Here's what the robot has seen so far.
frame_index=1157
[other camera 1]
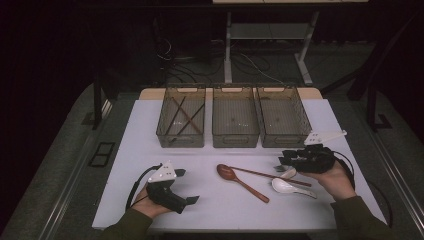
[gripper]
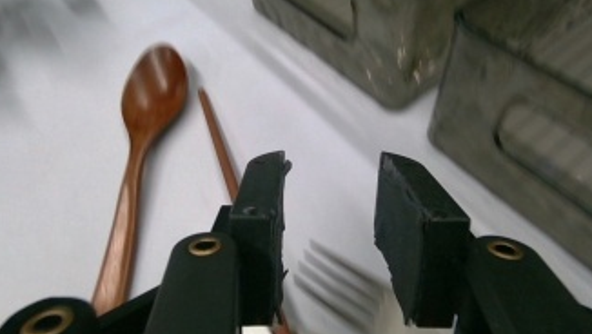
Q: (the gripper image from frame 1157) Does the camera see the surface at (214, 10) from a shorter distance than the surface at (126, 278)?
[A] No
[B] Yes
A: [A]
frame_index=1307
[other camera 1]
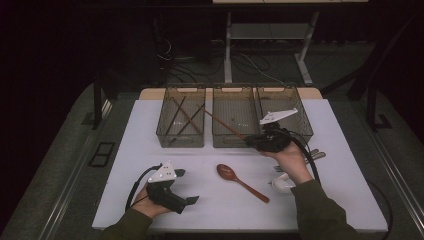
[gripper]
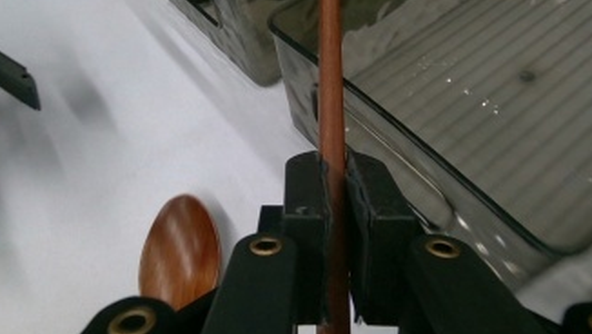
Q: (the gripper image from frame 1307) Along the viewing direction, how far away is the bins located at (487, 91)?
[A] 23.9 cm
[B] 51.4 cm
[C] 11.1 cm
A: [A]
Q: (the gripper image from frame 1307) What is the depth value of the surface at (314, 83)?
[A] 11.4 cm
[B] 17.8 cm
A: [B]
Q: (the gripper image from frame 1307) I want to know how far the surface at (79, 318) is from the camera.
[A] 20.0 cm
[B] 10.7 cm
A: [A]
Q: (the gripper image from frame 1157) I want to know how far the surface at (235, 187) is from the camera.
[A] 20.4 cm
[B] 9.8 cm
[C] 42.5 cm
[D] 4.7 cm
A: [A]
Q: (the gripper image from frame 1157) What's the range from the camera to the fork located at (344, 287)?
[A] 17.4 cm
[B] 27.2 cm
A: [A]
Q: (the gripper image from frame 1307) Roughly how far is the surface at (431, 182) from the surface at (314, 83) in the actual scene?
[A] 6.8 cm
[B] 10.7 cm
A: [A]
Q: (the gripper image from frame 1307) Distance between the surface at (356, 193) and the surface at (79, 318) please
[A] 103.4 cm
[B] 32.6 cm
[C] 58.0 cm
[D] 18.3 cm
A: [D]
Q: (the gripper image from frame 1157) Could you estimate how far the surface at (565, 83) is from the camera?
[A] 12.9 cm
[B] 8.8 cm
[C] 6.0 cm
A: [A]
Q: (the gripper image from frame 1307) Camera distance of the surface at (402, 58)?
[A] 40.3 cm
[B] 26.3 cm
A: [B]
